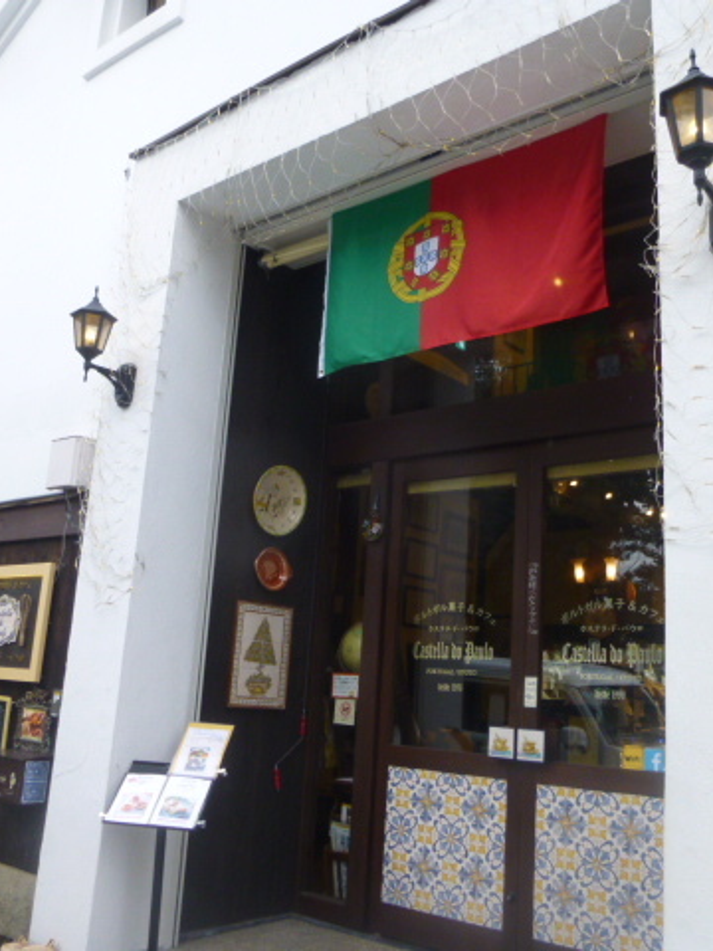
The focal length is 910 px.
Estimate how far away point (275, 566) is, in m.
5.02
